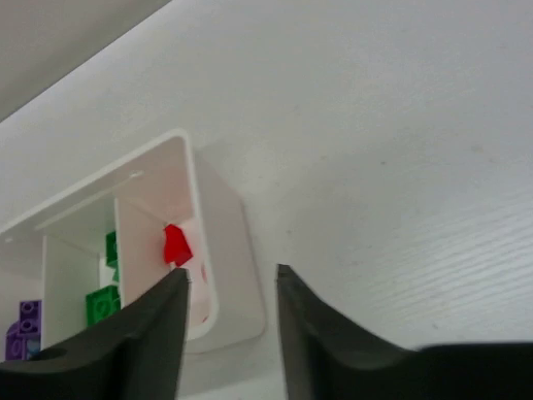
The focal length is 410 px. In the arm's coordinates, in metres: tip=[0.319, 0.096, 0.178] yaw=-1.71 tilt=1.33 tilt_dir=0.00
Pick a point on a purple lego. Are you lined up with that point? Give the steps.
Purple lego: at (30, 307)
Spot straight below the gripper: (352, 332)
Error right in the image ~ -0.273 m
Error up in the image ~ 0.037 m
Image right, in the arm's axes = (cos(yaw), sin(yaw)) = (cos(-1.71), sin(-1.71)) = (-0.139, -0.990)
Image up, in the arm's axes = (-sin(yaw), cos(yaw)) = (0.990, -0.139)
Move = error right * image right + error up * image up = -0.273 * (-0.139, -0.990) + 0.037 * (0.990, -0.139) = (0.075, 0.265) m
Target = tip + move = (0.319, 0.096) + (0.075, 0.265) = (0.394, 0.361) m
Distance to move = sqrt(0.075**2 + 0.265**2) = 0.275 m
Lined up (within 0.02 m)? 0.275 >= 0.02, so no
